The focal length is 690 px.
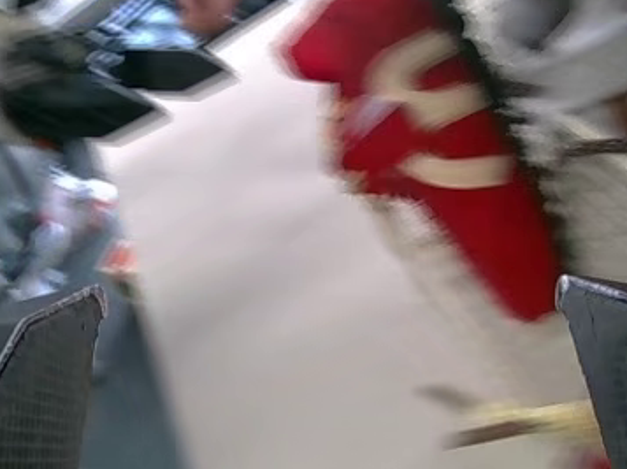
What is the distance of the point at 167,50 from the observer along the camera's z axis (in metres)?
0.38

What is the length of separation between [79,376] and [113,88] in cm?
28.0

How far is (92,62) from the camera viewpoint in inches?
14.40

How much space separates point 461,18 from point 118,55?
0.22 meters

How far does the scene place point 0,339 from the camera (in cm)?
7.3

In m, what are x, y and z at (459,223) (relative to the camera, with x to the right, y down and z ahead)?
(0.054, -0.004, 0.255)

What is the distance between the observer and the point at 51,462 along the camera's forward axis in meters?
0.08

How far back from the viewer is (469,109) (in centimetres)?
23.8

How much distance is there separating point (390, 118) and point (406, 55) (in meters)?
0.02

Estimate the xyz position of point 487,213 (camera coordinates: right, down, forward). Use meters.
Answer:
(0.063, -0.007, 0.249)

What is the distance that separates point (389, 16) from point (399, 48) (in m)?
0.01

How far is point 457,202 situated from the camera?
0.25 metres

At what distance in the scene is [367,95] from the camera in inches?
9.75

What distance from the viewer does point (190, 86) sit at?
399 millimetres

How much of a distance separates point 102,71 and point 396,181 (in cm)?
19.5

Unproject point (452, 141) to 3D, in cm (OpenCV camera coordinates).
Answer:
(4.9, -3.2, 24.2)

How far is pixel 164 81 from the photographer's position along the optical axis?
1.278 ft
